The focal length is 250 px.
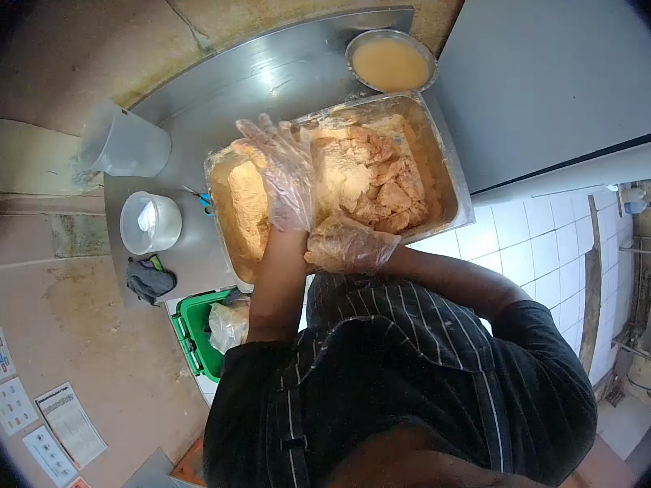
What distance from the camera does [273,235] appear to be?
1.286 ft

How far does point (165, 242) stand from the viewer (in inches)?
21.69

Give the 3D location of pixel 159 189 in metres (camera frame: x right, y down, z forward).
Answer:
(-0.521, -0.170, 0.644)

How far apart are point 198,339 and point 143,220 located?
60.2 cm

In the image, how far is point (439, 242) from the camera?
4.700 feet

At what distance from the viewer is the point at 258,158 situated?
342 millimetres

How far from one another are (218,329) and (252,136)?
81.8cm

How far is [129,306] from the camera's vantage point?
123.7 cm

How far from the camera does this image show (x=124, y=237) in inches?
21.15

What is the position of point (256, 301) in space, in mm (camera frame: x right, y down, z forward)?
(-111, 92, 384)

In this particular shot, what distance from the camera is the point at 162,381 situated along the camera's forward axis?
4.212 feet

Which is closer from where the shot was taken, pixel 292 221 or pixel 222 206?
pixel 292 221

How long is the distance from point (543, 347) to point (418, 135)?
1.702 feet

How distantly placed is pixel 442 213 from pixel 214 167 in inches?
21.17

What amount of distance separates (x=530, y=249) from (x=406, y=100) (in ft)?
5.23

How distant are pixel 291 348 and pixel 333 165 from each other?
1.159 feet

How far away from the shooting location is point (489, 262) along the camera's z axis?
1408mm

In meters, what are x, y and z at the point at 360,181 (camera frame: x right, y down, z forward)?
(0.073, -0.131, 0.508)

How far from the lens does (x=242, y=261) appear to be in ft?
1.87
